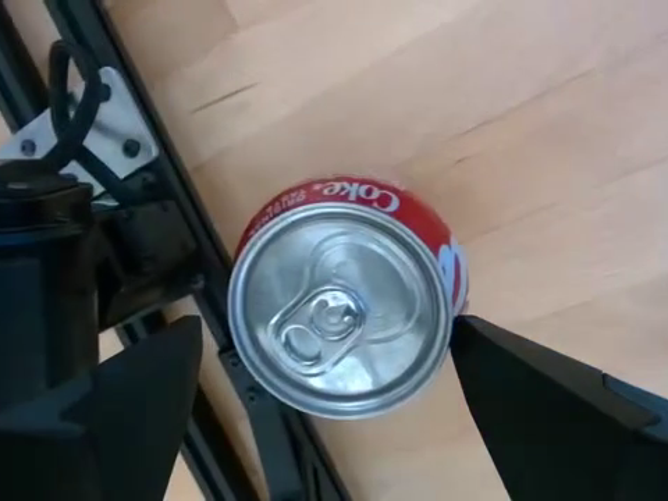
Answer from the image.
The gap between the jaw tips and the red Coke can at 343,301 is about 1 centimeter.
